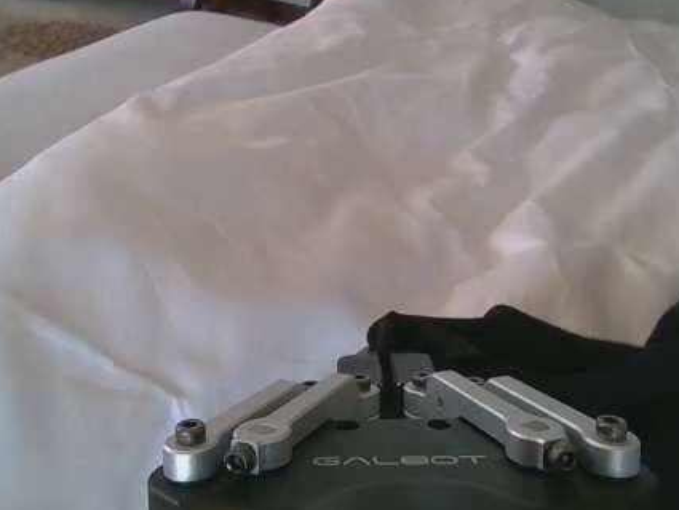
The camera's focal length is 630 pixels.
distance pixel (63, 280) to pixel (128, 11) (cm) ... 309.0
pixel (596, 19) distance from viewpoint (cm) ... 110.2
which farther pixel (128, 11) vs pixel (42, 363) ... pixel (128, 11)
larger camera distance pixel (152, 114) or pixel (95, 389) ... pixel (152, 114)
